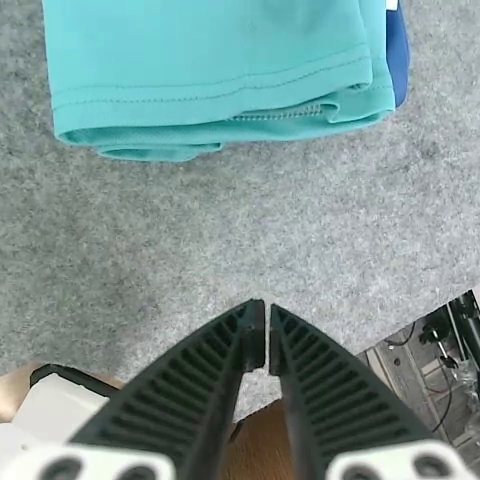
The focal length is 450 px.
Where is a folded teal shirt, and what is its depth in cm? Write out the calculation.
Pixel: (208, 70)
Opposite edges: (49, 81), (407, 81)
Apparent size = 407 - 49 = 358 px
Actual size ~ 16.3 cm
Depth = focal length * actual size / apparent size = 450 * 16.3 / 358 = 20.5 cm
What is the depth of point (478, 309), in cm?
113.3
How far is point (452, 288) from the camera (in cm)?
31.7
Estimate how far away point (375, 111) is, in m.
0.208
